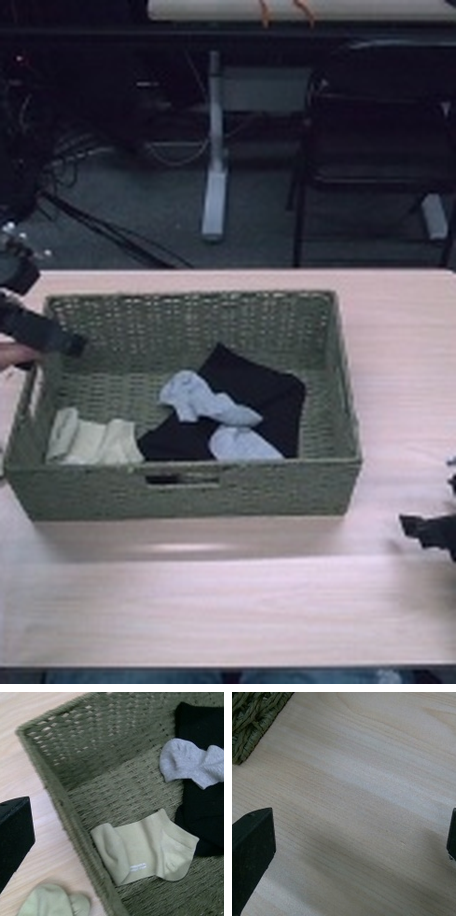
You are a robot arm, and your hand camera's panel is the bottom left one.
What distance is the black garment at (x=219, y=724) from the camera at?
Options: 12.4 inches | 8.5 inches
12.4 inches
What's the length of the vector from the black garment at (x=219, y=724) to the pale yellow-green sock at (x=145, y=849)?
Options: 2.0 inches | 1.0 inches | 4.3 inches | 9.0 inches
9.0 inches
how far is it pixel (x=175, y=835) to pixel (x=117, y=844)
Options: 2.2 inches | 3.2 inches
3.2 inches
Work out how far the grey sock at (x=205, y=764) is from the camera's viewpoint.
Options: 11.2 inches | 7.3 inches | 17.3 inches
11.2 inches
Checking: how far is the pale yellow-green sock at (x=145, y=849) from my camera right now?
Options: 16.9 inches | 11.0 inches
11.0 inches
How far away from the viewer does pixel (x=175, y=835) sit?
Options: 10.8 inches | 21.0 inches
10.8 inches
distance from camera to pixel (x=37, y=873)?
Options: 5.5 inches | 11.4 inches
11.4 inches
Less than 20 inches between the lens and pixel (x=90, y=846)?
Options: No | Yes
Yes
